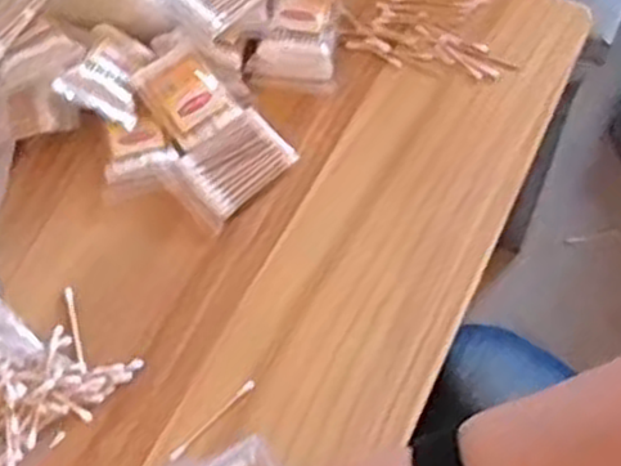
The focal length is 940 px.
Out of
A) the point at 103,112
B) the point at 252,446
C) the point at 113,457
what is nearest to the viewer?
the point at 252,446

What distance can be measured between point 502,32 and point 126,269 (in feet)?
1.16

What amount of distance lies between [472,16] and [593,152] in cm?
55.5

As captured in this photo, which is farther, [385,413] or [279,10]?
[279,10]

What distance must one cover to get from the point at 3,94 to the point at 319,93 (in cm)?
23.2

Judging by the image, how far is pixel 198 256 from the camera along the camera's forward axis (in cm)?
67.7

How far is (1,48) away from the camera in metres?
0.68

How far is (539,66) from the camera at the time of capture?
753mm

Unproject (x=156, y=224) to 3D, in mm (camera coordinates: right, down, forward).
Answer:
(-112, -6, 690)

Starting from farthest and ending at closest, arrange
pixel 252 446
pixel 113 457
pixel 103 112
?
pixel 103 112, pixel 113 457, pixel 252 446

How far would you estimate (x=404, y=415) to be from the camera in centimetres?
64.9

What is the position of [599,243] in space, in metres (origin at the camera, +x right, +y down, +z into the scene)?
(0.381, 0.014, 1.238)

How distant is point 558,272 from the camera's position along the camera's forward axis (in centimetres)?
123.1

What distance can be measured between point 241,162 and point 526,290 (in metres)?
0.64

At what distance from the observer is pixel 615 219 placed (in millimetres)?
1244

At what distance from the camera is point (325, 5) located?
73.5 cm

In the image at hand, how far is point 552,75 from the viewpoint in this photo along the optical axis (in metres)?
0.76

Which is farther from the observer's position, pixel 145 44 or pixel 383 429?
pixel 145 44

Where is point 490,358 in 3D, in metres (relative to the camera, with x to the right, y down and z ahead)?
(0.129, 0.089, 0.676)

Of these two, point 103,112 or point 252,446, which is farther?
point 103,112

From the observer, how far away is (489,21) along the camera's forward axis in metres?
0.76

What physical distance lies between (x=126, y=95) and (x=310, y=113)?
0.455ft

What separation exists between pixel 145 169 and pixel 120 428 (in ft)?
0.62
